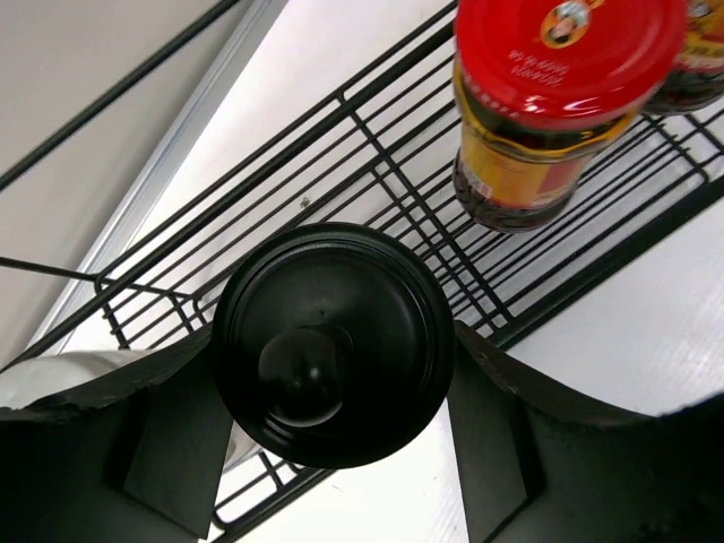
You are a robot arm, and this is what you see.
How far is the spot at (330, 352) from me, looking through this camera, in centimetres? 9.3 cm.
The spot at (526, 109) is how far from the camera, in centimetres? 13.2 cm.
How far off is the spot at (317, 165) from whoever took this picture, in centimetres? 44.0 cm.
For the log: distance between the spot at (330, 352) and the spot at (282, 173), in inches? 15.0 in.
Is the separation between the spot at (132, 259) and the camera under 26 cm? No.
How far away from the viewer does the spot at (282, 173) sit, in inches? 17.6 in.
